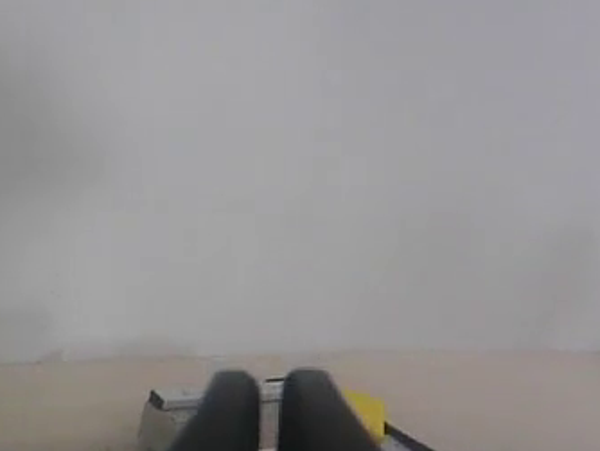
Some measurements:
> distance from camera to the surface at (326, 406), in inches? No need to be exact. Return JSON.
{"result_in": 4}
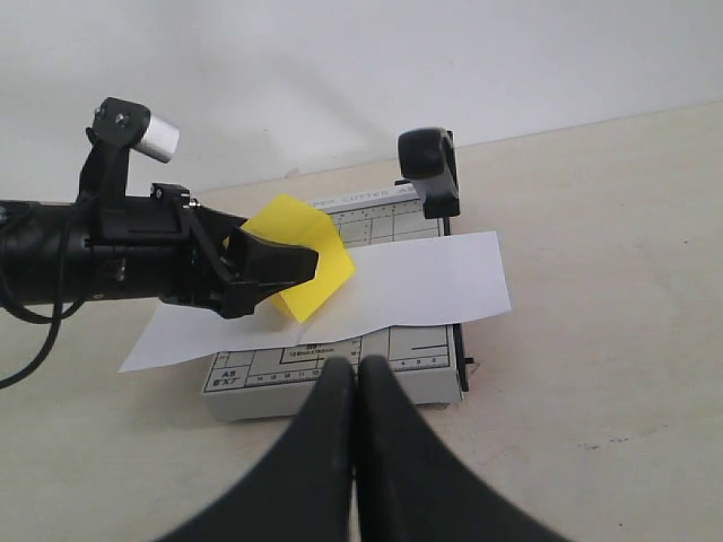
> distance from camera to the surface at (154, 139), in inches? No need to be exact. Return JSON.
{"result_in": 12}
